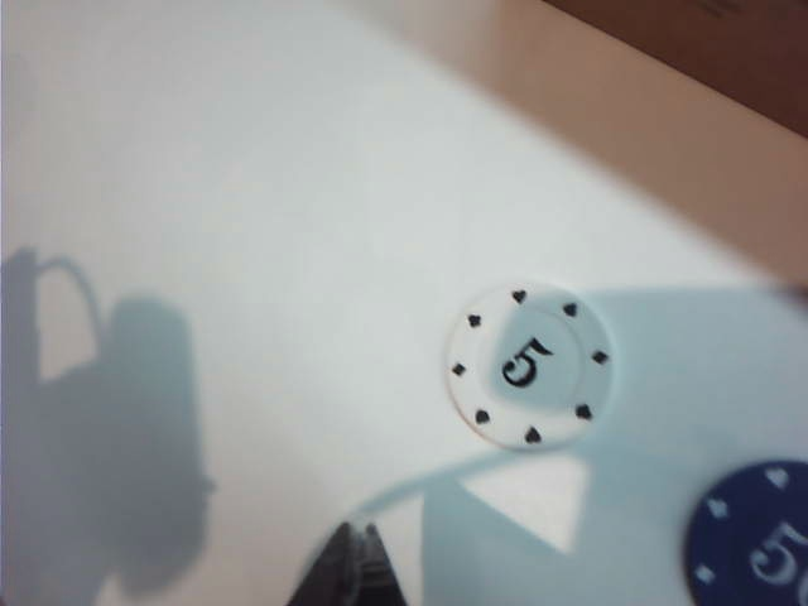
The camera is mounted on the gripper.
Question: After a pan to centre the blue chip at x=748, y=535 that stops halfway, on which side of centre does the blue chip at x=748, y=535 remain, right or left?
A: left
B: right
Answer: B

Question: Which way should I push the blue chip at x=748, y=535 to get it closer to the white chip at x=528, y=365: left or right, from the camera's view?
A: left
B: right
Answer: A

